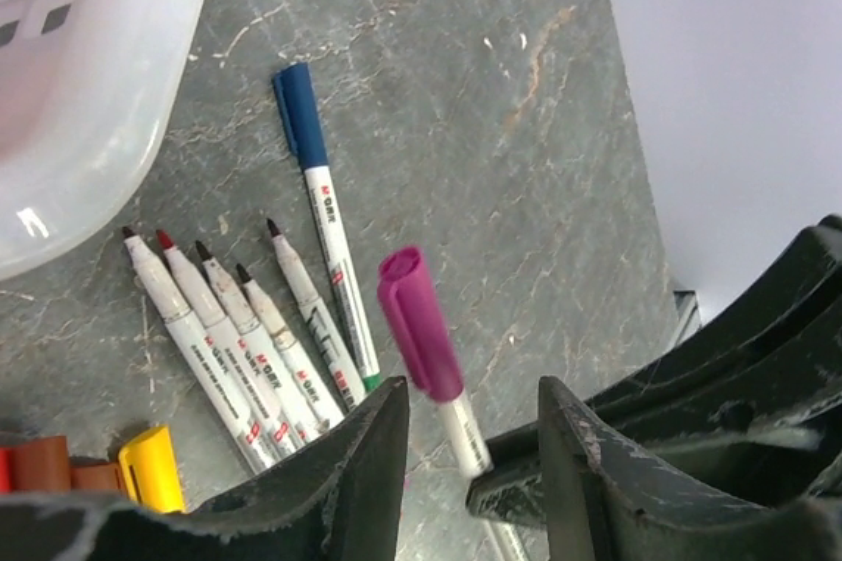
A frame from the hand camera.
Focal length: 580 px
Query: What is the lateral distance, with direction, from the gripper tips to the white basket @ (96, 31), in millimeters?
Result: 58 mm left
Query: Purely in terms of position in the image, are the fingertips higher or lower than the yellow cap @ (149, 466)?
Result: Higher
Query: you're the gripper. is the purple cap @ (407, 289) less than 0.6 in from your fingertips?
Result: No
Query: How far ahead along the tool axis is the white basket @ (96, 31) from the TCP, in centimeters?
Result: 1.1 cm
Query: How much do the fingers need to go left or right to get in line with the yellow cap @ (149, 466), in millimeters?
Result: 100 mm left
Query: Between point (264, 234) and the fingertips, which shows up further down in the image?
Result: The fingertips
